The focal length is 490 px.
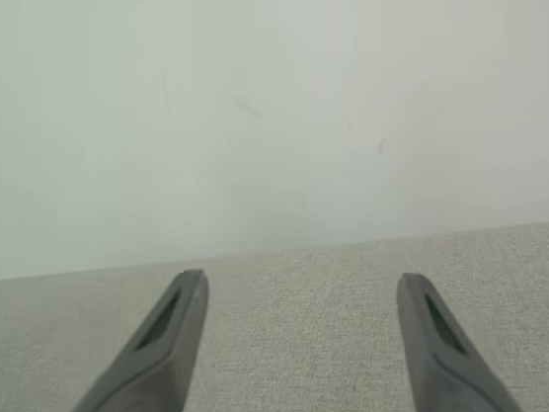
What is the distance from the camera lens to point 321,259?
0.407 metres

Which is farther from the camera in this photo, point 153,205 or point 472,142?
point 153,205

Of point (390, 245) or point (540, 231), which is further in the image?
point (390, 245)

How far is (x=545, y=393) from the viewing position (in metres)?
0.204

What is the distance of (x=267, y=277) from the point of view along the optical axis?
0.407 m

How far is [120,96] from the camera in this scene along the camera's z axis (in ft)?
2.299

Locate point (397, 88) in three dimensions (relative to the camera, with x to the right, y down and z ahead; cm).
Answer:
(14.6, -13.9, 58.8)

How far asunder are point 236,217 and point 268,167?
0.307ft

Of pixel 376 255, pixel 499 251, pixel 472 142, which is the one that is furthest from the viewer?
pixel 472 142

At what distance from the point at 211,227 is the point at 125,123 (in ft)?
0.613

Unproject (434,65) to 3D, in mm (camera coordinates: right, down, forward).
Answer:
(184, -161, 567)

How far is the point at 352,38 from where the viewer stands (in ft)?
1.918

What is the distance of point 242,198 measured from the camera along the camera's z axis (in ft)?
2.304

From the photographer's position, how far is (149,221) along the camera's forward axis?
0.762 m

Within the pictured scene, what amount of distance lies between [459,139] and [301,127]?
19.7 cm

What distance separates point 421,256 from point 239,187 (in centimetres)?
38.3

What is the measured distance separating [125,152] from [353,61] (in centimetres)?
34.9

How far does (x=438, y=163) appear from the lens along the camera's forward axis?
60.4 centimetres

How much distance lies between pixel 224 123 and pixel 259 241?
0.171 meters

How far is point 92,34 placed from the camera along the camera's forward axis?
2.236ft

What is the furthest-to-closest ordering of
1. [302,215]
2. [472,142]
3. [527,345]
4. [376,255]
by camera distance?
[302,215] > [472,142] > [376,255] > [527,345]

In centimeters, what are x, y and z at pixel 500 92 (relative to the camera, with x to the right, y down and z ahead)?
(25.8, -13.0, 55.5)

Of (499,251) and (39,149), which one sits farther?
(39,149)
